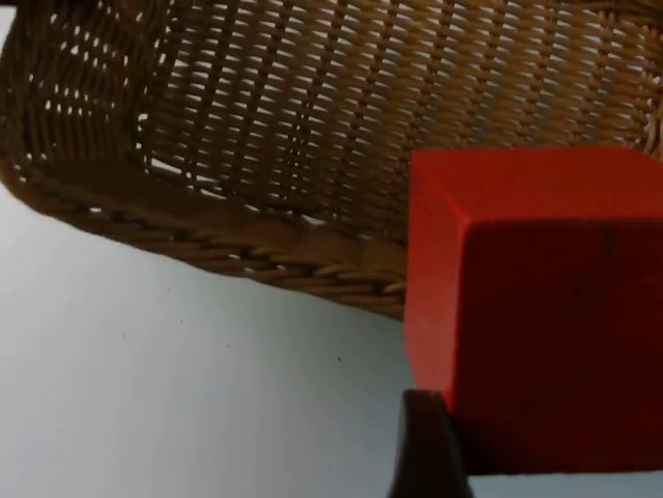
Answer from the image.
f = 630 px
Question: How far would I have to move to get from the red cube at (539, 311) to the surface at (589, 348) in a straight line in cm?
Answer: 1.1

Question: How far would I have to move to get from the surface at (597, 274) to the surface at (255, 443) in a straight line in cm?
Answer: 28.9

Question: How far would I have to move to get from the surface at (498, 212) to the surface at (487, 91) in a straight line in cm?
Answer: 25.2

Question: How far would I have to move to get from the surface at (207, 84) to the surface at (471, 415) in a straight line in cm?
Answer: 27.5

